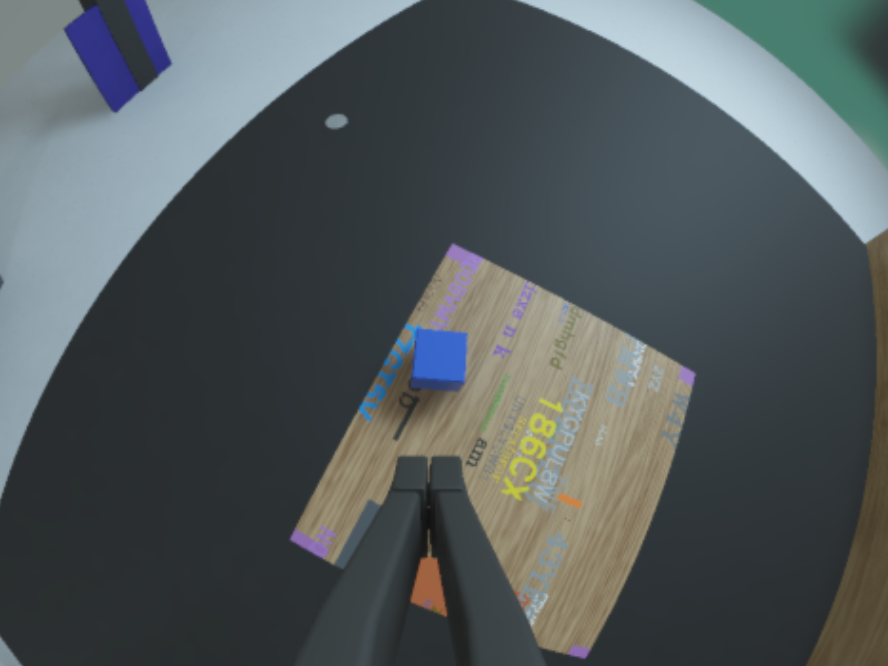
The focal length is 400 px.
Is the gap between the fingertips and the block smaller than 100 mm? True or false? false
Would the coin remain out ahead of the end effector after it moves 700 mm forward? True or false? false
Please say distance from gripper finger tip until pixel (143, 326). 325 mm
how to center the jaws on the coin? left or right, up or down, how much left 111 mm, up 207 mm
